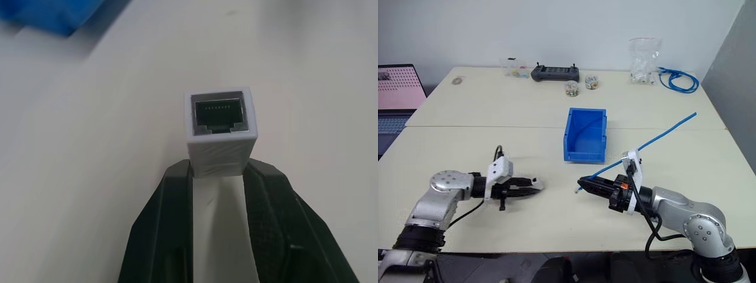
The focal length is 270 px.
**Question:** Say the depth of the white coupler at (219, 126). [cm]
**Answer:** ~7.9cm

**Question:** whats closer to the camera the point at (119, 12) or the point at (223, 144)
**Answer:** the point at (223, 144)

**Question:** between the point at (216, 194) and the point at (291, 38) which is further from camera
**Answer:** the point at (291, 38)

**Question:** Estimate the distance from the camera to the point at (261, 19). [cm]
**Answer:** ~17.3cm

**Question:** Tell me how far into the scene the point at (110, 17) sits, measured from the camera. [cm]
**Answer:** ~16.9cm

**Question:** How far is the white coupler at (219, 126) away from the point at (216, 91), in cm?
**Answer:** ~1.1cm

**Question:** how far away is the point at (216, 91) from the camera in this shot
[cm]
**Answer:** ~8.1cm

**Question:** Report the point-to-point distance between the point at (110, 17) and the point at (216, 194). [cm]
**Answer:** ~13.3cm

